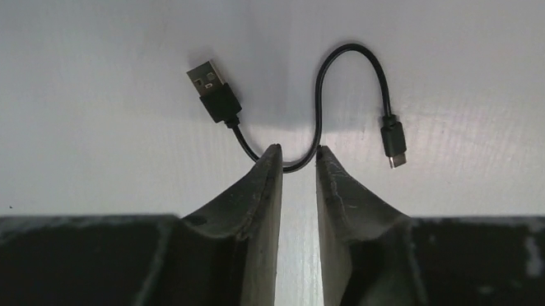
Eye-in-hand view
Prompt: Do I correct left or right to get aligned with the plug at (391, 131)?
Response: right

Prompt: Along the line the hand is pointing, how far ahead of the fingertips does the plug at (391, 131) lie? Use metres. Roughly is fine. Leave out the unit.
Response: 0.01

